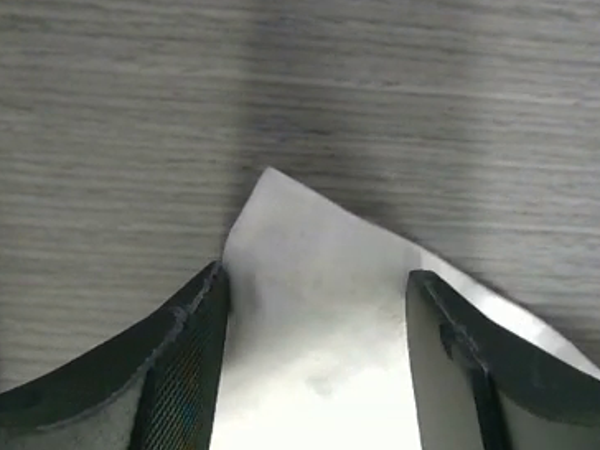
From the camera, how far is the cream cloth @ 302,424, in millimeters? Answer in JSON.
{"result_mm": 167}
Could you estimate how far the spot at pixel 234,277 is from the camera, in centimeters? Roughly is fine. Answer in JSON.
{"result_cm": 15}
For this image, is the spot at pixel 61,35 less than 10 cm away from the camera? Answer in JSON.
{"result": false}
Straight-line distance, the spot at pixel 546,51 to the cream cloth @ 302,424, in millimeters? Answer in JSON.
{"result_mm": 107}
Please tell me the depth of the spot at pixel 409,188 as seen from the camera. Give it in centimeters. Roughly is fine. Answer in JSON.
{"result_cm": 15}
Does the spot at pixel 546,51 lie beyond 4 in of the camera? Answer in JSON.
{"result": true}
